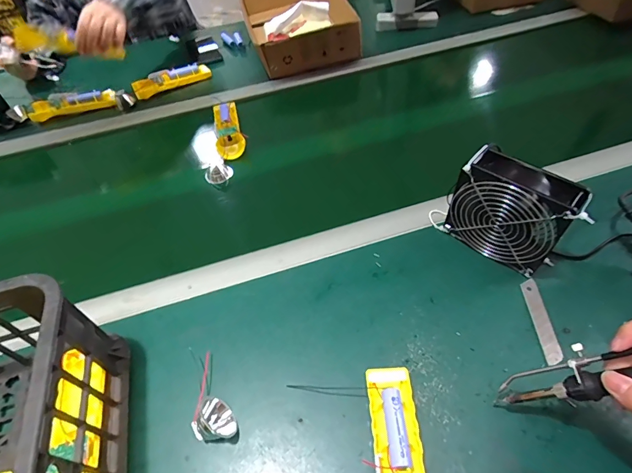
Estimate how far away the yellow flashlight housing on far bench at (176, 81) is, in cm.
81.9
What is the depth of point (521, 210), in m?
0.422
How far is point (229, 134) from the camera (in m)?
0.679
